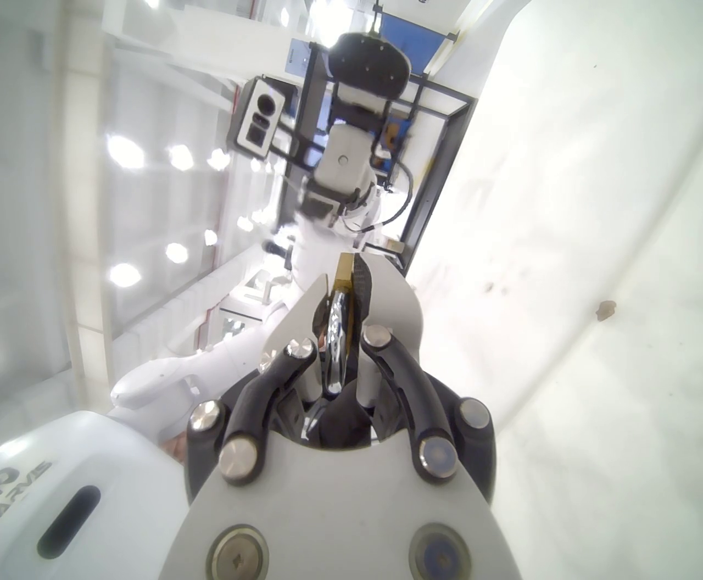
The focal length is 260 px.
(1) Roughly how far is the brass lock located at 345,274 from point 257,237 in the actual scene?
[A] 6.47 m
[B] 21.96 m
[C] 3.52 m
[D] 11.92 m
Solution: A
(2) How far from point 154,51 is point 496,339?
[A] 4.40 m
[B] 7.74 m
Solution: A
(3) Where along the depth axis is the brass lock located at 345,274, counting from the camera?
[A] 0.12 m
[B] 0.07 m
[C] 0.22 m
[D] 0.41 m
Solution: A
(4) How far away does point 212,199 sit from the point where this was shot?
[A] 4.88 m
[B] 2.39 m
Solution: A
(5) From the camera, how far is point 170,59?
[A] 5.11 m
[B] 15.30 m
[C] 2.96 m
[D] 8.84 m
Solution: C
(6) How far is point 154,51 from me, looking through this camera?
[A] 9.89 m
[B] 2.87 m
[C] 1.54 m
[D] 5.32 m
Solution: B
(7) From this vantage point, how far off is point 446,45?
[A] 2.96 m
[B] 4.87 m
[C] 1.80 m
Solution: A
